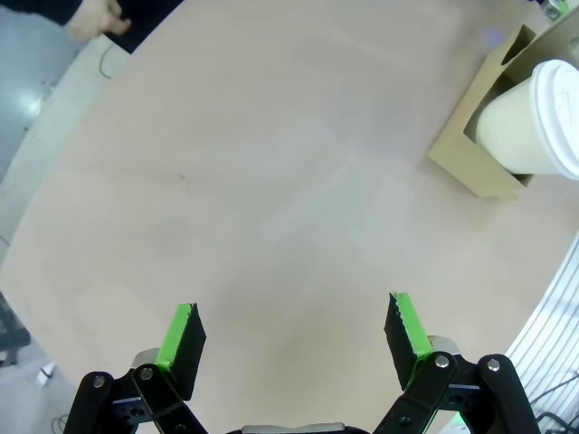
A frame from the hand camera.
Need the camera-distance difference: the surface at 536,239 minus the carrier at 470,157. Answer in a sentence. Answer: From the camera, the surface at 536,239 is more distant than the carrier at 470,157 by 5.7cm.
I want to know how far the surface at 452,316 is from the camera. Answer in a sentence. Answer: The camera is separated from the surface at 452,316 by 32.8cm.
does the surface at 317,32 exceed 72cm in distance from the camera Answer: no
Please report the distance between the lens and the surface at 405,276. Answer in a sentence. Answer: The z-distance from the camera to the surface at 405,276 is 33.2cm.
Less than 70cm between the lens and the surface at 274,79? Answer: yes
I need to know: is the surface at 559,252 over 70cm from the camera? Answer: no
